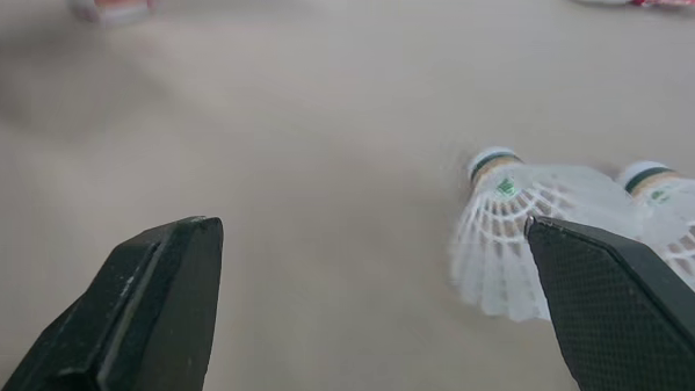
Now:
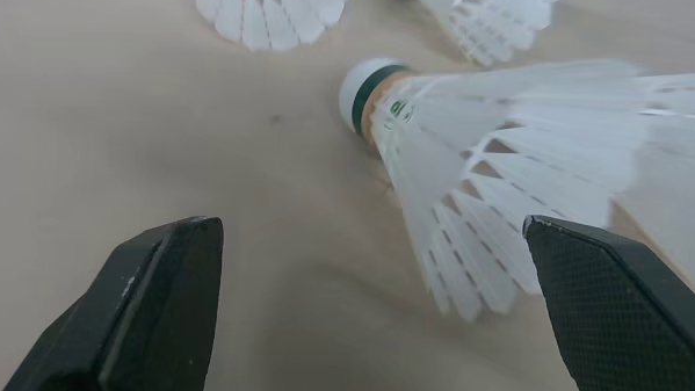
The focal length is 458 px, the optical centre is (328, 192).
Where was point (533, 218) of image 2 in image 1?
on the gripper
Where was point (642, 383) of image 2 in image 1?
on the gripper
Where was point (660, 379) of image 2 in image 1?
on the gripper
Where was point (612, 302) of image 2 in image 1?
on the gripper
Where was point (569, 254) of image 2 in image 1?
on the gripper
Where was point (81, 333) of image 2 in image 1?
on the gripper
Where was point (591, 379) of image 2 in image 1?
on the gripper
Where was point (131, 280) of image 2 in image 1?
on the gripper
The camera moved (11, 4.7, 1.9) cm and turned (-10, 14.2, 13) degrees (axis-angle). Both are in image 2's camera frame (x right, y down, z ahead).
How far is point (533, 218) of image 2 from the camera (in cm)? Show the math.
In image 1: it moves with the camera, so can't triangulate
Depth by eye ~ 9.2 cm
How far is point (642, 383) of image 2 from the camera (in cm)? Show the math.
In image 1: it moves with the camera, so can't triangulate
Depth by eye ~ 6.6 cm
